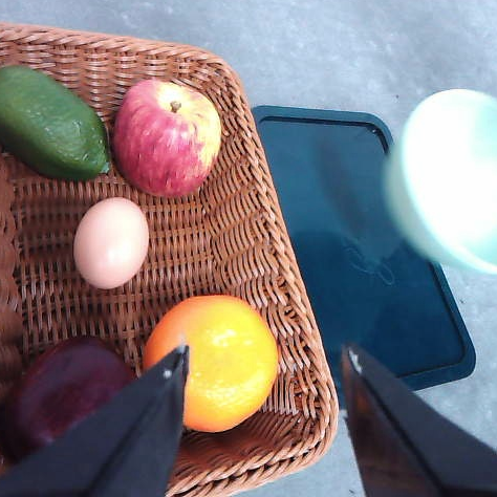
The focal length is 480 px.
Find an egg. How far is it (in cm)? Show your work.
Pixel: (113, 234)
Endpoints: (111, 198), (111, 287)
Size in pixels = 287 - 198 = 89 px
Real size: about 5.6 cm
Depth = focal length * real size / size in pixels = 480 * 5.6 / 89 = 30.2 cm
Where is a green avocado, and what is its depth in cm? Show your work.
Pixel: (41, 122)
Endpoints: (21, 161), (70, 91)
Size in pixels = sqrt((70 - 21)^2 + (161 - 91)^2) = 85 px
Real size: about 5.5 cm
Depth = focal length * real size / size in pixels = 480 * 5.5 / 85 = 31.1 cm
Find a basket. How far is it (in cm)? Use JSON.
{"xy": [13, 297], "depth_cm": 28.2}
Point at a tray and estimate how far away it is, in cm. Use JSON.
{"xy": [379, 297], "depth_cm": 41.2}
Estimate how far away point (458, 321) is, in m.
0.434
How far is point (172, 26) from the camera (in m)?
0.449
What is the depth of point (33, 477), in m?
0.071
